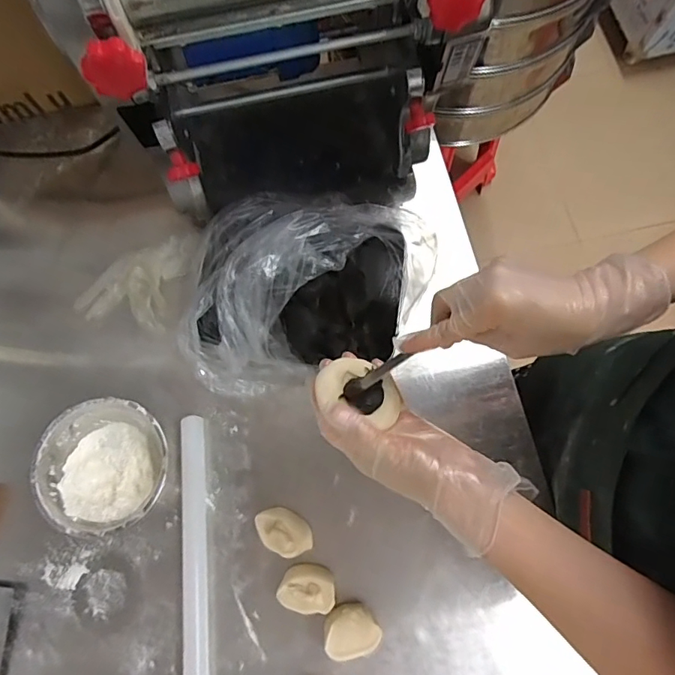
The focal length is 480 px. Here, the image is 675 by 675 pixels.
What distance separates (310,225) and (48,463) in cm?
40.4

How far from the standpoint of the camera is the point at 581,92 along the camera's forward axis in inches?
60.38

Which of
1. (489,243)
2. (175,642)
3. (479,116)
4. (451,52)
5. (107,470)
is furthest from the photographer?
(489,243)

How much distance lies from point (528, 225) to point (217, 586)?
1.326m

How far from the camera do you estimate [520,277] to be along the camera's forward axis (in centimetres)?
35.2

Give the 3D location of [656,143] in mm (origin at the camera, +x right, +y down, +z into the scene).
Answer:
(1015, -617, 1517)

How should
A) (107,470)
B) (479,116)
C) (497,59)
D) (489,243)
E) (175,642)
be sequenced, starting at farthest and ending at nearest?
(489,243) → (479,116) → (497,59) → (107,470) → (175,642)

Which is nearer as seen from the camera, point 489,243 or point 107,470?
point 107,470

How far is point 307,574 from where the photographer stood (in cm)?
52.3

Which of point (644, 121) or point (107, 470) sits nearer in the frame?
point (107, 470)

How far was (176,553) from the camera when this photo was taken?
55.3cm

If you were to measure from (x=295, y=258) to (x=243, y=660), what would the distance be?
1.455 ft

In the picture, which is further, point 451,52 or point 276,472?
point 276,472

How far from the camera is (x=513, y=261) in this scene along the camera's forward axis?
1.433 m

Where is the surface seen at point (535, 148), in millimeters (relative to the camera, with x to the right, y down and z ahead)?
(622, -593, 1500)

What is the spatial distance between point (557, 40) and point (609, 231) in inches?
32.92

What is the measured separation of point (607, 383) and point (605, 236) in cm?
113.3

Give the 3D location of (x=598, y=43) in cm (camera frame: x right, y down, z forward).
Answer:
(84.2, -94.8, 154.0)

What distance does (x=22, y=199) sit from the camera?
2.520ft

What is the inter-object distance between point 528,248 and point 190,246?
1.122m

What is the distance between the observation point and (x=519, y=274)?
0.352m

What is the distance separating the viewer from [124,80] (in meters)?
0.366

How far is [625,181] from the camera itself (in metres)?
1.479
